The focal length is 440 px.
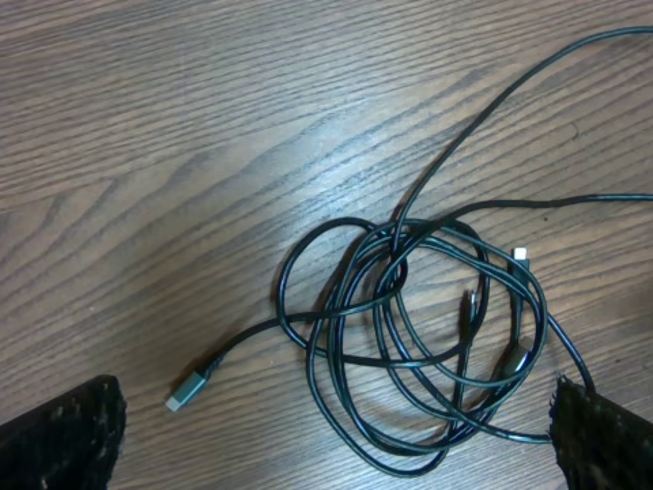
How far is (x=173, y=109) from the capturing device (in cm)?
26.2

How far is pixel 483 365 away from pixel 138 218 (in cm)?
23.6

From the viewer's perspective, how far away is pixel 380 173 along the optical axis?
0.275 meters

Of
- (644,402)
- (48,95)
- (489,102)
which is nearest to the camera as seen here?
(48,95)

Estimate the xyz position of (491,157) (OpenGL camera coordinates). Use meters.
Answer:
(0.107, 0.057, -0.282)

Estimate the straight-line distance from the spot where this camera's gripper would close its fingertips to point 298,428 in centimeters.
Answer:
20.1

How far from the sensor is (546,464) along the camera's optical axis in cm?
29.6

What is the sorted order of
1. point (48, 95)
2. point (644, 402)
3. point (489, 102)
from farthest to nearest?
point (644, 402) → point (489, 102) → point (48, 95)

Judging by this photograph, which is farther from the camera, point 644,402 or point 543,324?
point 644,402

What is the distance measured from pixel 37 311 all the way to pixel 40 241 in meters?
0.040

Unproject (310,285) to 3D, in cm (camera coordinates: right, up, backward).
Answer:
(-0.9, -2.5, -27.4)

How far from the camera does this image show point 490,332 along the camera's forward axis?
28.7 centimetres

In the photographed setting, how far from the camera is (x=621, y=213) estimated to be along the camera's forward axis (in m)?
0.293

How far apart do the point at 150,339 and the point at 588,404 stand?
0.242 metres

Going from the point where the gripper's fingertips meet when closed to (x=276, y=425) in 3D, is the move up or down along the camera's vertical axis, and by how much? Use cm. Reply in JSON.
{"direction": "down", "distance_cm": 7.9}

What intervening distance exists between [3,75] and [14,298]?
0.413 ft

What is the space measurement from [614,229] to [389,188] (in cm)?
16.0

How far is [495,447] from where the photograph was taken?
292 mm

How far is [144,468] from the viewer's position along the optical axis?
0.886ft

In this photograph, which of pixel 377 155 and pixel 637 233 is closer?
pixel 377 155

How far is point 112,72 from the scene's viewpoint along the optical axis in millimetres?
258

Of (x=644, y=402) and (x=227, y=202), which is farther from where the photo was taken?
(x=644, y=402)

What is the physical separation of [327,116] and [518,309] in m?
0.175

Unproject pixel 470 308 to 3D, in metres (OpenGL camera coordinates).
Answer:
(0.094, -0.041, -0.285)

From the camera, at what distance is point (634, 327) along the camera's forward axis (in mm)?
298

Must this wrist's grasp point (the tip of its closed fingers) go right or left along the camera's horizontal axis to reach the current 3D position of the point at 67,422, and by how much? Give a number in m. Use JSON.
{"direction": "left", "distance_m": 0.048}

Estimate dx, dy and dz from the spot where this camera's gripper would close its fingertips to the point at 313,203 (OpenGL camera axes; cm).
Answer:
(-1.1, 5.9, -17.7)
